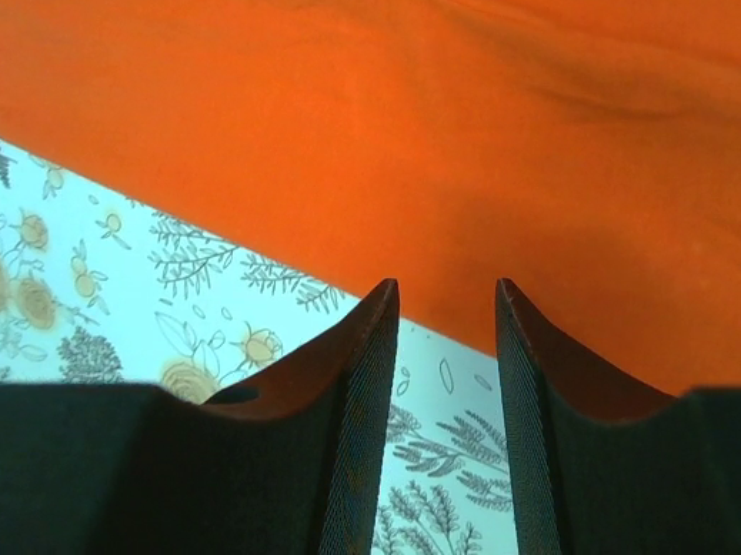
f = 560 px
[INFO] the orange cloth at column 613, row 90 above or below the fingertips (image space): Above
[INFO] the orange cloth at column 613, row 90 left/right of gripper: Right
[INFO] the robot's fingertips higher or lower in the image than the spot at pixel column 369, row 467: Higher
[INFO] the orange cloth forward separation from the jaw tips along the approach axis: 43 millimeters
